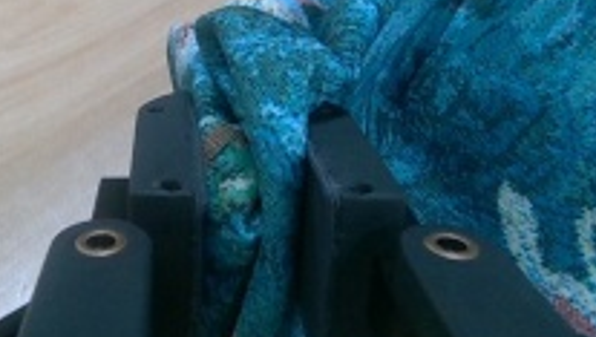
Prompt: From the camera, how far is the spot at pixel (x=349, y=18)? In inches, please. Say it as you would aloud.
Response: five inches

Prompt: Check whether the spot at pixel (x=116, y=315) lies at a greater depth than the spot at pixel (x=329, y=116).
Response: no

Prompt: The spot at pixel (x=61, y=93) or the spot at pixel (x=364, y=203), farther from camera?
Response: the spot at pixel (x=61, y=93)

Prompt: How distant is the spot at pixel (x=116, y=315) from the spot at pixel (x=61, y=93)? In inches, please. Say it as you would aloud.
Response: eight inches

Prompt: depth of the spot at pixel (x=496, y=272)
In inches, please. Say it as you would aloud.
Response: three inches

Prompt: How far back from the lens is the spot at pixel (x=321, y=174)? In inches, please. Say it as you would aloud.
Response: three inches

